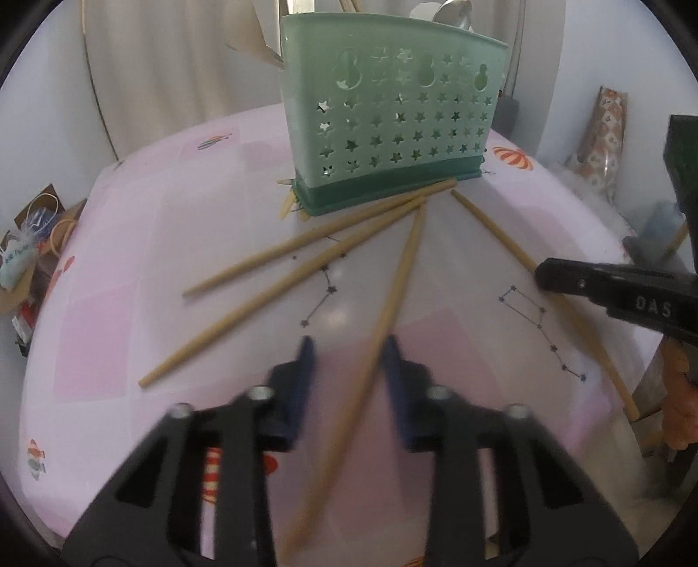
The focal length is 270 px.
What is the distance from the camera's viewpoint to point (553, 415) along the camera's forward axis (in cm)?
9.8

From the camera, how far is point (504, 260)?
0.166 metres

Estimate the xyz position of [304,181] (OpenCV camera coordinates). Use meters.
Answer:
(-0.033, -0.070, 0.183)

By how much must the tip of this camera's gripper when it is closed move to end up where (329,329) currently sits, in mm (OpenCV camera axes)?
(-10, -9, 5)

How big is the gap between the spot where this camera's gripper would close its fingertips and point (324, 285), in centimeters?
4.1

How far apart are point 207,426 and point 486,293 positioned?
6.18 inches

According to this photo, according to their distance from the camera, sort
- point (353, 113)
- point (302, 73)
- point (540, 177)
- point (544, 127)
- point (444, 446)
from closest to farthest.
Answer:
point (444, 446) < point (302, 73) < point (353, 113) < point (540, 177) < point (544, 127)

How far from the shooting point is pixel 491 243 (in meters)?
0.176

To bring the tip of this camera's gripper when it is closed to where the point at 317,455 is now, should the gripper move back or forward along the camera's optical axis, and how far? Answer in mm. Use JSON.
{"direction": "back", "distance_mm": 34}

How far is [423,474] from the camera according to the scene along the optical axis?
0.090m

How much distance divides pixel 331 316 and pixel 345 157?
0.106 meters

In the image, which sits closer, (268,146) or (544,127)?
(268,146)

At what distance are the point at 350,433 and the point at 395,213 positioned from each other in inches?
5.81

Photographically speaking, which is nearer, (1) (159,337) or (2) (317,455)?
(2) (317,455)

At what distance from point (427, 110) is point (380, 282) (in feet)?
0.428

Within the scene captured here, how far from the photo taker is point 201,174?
247mm

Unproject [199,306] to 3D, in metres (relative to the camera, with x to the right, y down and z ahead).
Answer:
(-0.091, 0.017, 0.143)

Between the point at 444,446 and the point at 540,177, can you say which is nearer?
the point at 444,446

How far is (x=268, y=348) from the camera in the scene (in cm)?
12.9

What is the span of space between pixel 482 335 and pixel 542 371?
4.5cm

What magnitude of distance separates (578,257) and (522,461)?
206 millimetres

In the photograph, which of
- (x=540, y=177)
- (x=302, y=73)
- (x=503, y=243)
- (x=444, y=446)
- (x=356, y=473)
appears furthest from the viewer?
(x=540, y=177)

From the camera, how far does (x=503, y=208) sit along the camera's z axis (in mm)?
203

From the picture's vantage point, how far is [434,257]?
168mm

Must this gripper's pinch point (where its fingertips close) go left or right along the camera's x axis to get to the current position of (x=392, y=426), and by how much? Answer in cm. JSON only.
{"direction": "right", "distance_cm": 1.9}

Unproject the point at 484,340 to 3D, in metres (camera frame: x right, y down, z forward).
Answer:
(0.073, 0.034, 0.131)

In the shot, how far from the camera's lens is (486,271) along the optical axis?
16.0cm
